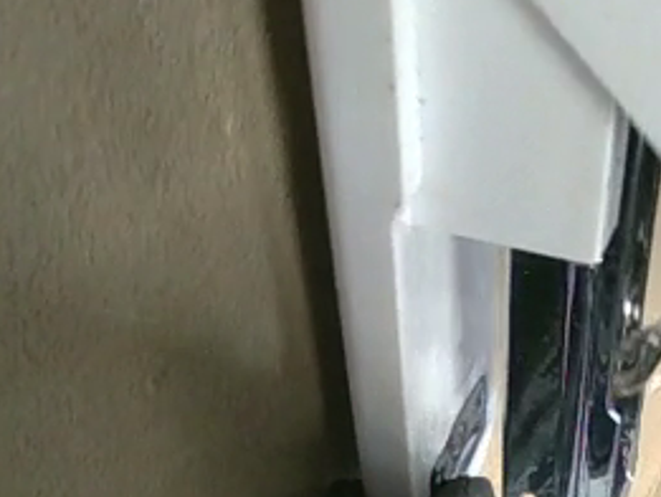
**Question:** Checking: how far is the spot at 563,434 from my camera right now?
**Answer:** 142 mm

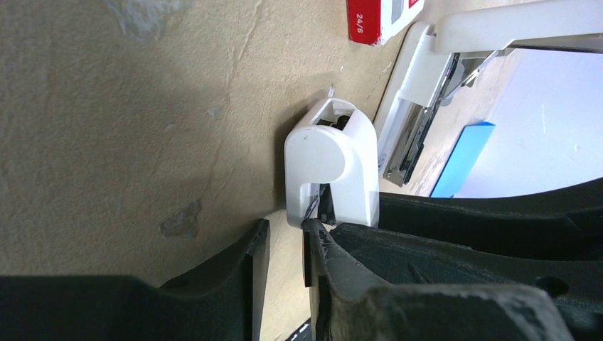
**Question:** Checking: how far is the spot at 56,226 from my camera right now?
**Answer:** 75 mm

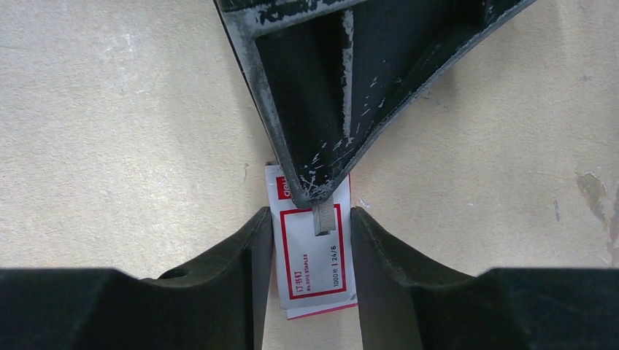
**Question:** Checking: how far is the spot at 327,291 from my camera right now?
**Answer:** 152 mm

